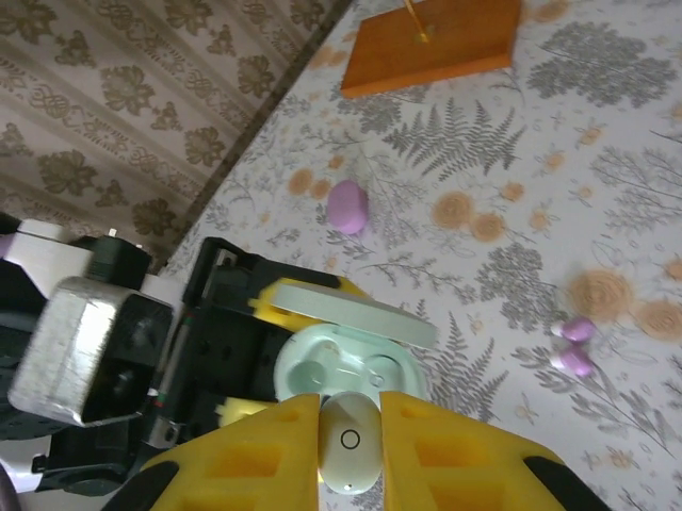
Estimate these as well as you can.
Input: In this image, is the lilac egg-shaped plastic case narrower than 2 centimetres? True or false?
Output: False
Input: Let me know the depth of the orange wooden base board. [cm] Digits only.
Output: 48.3
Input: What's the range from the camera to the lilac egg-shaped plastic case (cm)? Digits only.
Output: 44.2
